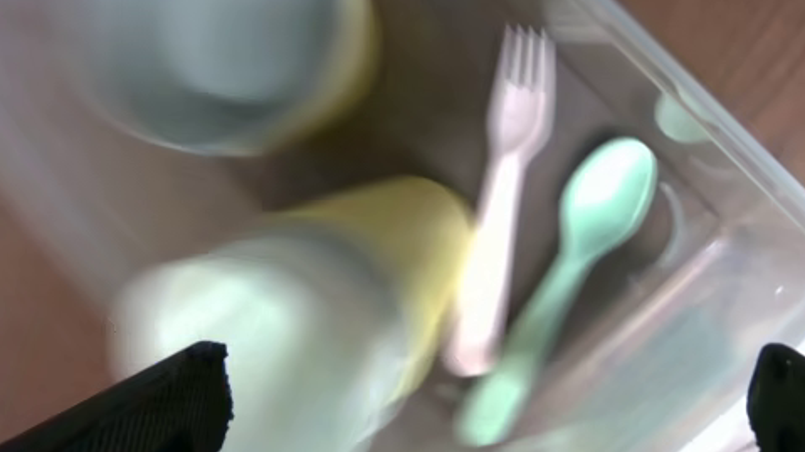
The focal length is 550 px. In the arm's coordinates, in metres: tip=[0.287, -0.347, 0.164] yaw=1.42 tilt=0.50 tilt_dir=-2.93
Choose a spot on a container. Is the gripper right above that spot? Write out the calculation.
Container: at (736, 278)
Going straight down, the gripper lands at: (545, 254)
Gap right in the picture: about 0.085 m
Gap up in the picture: about -0.007 m
Picture right, in the arm's axes = (cos(yaw), sin(yaw)) = (cos(1.42), sin(1.42)) = (0.150, 0.989)
Picture up, in the arm's axes = (-sin(yaw), cos(yaw)) = (-0.989, 0.150)
Move = gap right * picture right + gap up * picture up = 0.085 * (0.150, 0.989) + (-0.007) * (-0.989, 0.150) = (0.020, 0.083) m
New position = tip + move = (0.287, -0.347) + (0.020, 0.083) = (0.307, -0.264) m
Distance to move = sqrt(0.020^2 + 0.083^2) = 0.085 m
Lined up (within 0.02 m)? 0.085 >= 0.02, so no
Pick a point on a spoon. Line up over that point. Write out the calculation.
Spoon: at (605, 199)
Going straight down, the gripper lands at: (545, 254)
Gap right in the picture: about 0.027 m
Gap up in the picture: about 0.027 m
Picture right, in the arm's axes = (cos(yaw), sin(yaw)) = (cos(1.42), sin(1.42)) = (0.150, 0.989)
Picture up, in the arm's axes = (-sin(yaw), cos(yaw)) = (-0.989, 0.150)
Move = gap right * picture right + gap up * picture up = 0.027 * (0.150, 0.989) + 0.027 * (-0.989, 0.150) = (-0.023, 0.031) m
New position = tip + move = (0.287, -0.347) + (-0.023, 0.031) = (0.264, -0.316) m
Distance to move = sqrt((-0.023)^2 + 0.031^2) = 0.039 m
Lined up before moving (within 0.02 m)? 0.039 >= 0.02, so no
